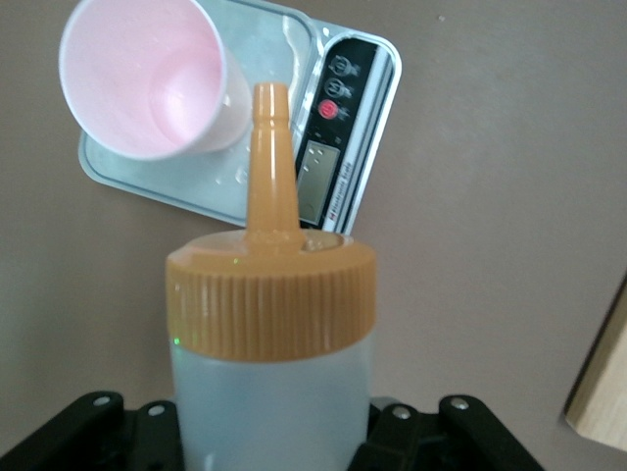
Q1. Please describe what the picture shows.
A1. A translucent squeeze bottle with an orange-brown nozzle cap is positioned between black gripper fingers, with a pink cup on a digital scale behind it and part of a light wooden object at the right edge.

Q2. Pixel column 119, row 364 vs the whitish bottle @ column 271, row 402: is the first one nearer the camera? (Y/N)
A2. N

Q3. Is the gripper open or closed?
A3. It is open around the bottle.

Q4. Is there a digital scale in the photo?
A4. Yes, there is.

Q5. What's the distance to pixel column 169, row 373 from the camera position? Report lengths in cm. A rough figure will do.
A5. 33

